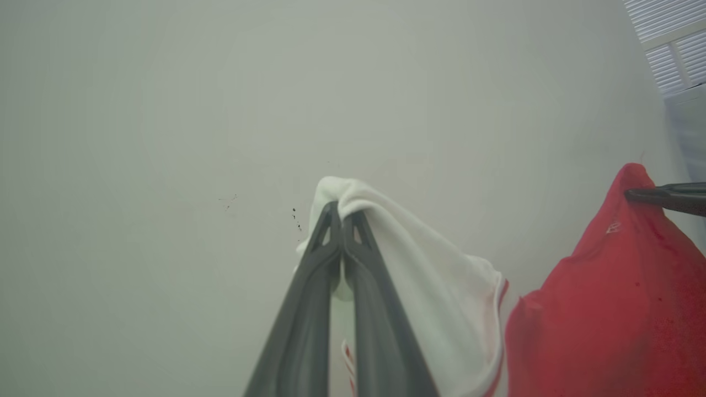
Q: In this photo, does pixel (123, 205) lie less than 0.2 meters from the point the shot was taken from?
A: no
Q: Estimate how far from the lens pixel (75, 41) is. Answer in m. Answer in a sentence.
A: The estimated depth of pixel (75, 41) from the camera is 0.444 meters.
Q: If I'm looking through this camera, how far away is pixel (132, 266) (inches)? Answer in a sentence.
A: Pixel (132, 266) has a depth from the camera of 13.8 inches.
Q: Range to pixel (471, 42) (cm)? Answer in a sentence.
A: In this image, the depth of pixel (471, 42) is roughly 60.0 centimeters.
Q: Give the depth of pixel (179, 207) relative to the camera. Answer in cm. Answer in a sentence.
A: From the lens, pixel (179, 207) is about 43.5 centimeters away.
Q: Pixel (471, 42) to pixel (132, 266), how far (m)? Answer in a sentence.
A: The estimated distance from pixel (132, 266) to pixel (471, 42) is 0.757 meters.
